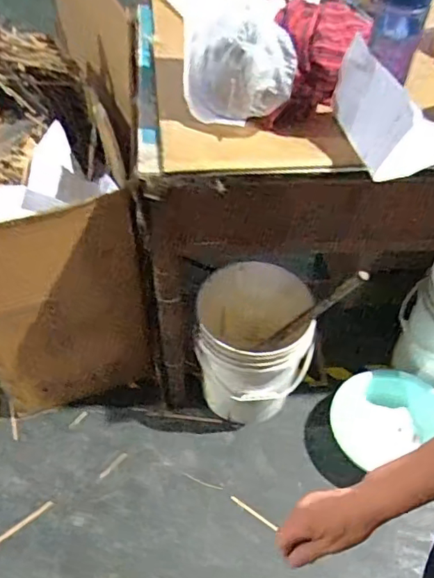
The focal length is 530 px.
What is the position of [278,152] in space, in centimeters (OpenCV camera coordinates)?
(11.2, -23.4, 108.0)

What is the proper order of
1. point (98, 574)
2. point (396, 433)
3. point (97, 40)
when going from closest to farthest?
1. point (98, 574)
2. point (97, 40)
3. point (396, 433)

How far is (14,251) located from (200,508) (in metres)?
0.819

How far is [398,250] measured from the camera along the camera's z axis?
131.0 cm

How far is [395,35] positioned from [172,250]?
57.3 cm

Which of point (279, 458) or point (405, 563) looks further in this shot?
point (279, 458)

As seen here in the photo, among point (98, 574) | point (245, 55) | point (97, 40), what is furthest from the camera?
point (97, 40)

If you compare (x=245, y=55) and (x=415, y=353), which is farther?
(x=415, y=353)

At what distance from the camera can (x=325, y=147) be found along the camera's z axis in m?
1.119

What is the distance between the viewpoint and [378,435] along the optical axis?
63.07 inches

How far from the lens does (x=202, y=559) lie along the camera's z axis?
51.34 inches

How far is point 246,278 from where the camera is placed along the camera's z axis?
1733 mm

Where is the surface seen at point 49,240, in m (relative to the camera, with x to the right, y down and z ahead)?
(-0.356, -0.088, 1.180)

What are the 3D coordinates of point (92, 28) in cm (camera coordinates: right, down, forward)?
(-29.9, -58.7, 145.9)

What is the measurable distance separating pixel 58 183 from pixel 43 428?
69.4 cm

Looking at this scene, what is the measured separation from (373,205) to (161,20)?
744mm

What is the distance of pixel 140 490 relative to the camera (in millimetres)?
1418

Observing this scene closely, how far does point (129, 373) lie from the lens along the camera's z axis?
160.1 cm

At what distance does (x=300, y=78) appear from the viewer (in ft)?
3.760

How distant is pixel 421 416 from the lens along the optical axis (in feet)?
5.324

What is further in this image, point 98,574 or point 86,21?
point 86,21

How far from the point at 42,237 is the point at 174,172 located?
338mm

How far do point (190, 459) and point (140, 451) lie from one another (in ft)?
0.491
